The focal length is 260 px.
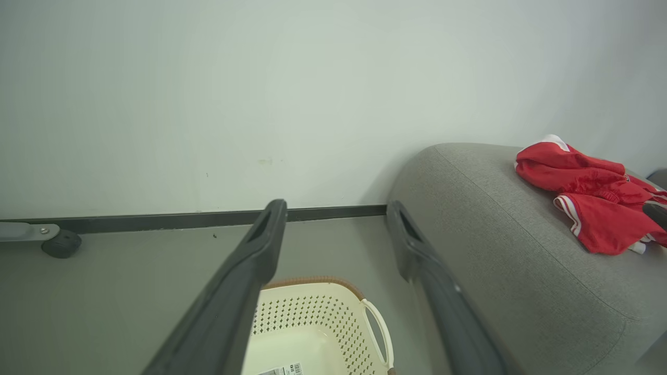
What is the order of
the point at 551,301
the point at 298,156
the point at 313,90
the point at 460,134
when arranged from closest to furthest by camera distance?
the point at 551,301
the point at 313,90
the point at 298,156
the point at 460,134

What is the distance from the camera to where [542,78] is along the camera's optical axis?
0.68 meters

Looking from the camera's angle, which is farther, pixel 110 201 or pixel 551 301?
pixel 110 201

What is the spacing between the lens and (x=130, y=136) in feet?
1.53

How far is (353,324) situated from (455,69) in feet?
2.01

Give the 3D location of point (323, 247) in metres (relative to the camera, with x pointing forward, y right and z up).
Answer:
(0.707, -0.031, -0.136)

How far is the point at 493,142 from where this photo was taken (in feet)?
2.61

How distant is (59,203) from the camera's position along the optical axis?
0.50 metres

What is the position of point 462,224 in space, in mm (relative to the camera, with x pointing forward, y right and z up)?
(525, 269, -54)

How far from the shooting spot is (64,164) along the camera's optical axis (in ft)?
1.50

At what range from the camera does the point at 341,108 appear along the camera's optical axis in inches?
22.45

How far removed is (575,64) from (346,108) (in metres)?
0.69

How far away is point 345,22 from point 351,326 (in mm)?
572

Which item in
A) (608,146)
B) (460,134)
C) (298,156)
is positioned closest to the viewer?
(298,156)

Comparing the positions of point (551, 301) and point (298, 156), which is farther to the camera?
point (298, 156)

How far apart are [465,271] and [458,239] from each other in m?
0.07

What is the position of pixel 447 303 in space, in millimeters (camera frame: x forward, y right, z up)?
(72, 33, -30)

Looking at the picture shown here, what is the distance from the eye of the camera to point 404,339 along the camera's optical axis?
1.869 ft

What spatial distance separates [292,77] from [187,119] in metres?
0.22

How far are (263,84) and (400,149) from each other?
400 mm

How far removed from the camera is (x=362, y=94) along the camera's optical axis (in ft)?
1.84

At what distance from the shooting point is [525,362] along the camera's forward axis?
41.4 centimetres
